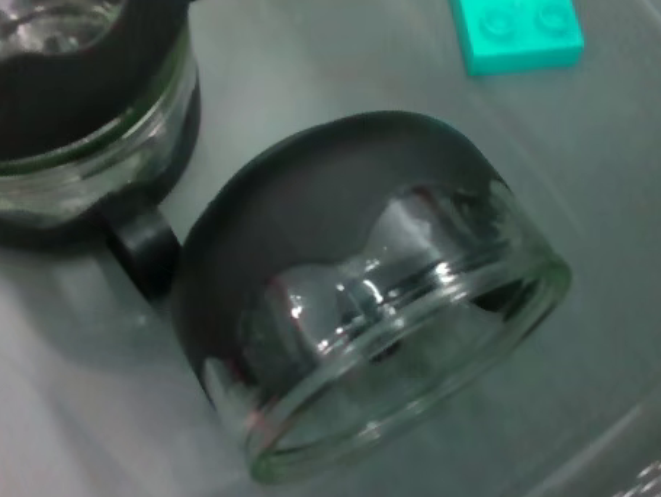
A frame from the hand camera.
How far is the teal block at pixel [516, 12] to the surface at [432, 23] in millimetres? Just the number.
Answer:
23
The teal block at pixel [516, 12] — depth in millimetres? Just the number.
Answer:
245
how far apart the surface at [339, 294] and the surface at [66, 243]
[millimetres] Just the number.
Answer:
76
Could you tell me how far apart the surface at [99, 172] and the surface at [305, 61] really are in millimetres? Just the number.
Answer:
83
distance camera the surface at [568, 53]
[millimetres] Just the number.
Answer:
243
What's the depth of the surface at [339, 294] in this frame in millimetres? Just the number.
Answer:
153
Quick one: the surface at [99, 172] or the surface at [443, 83], which is farther out from the camera?
Answer:
surface at [443, 83]
So which is further, the surface at [305, 61] or the surface at [66, 243]?
Answer:
surface at [305, 61]
